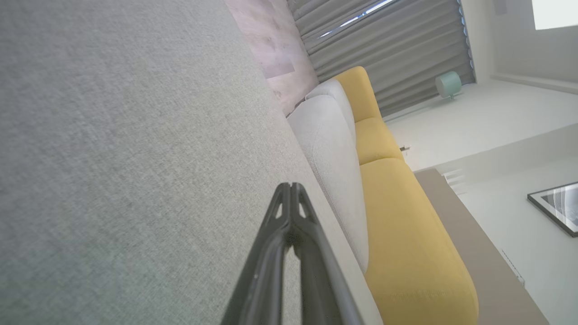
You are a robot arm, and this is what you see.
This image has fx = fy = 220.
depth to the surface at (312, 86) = 280 cm
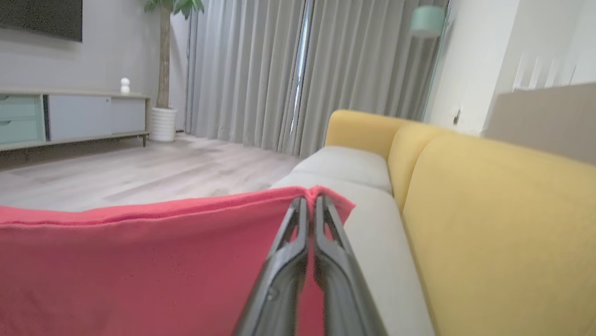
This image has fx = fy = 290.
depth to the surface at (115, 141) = 299 cm
